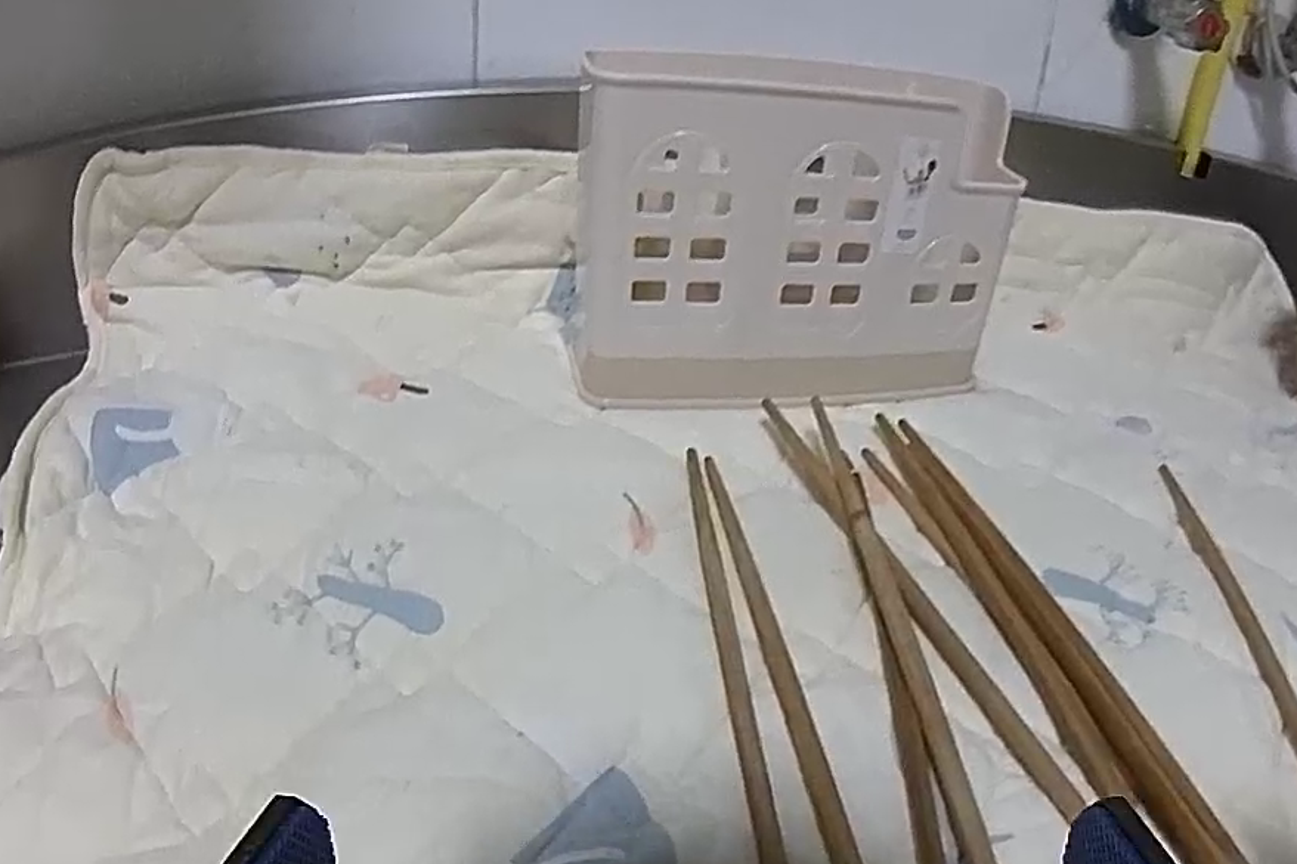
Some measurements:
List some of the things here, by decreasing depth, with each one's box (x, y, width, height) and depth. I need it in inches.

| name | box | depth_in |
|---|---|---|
| beige plastic basket | [573, 52, 451, 353] | 13.4 |
| wooden chopstick | [879, 416, 256, 380] | 10.1 |
| wooden chopstick | [767, 409, 320, 412] | 9.8 |

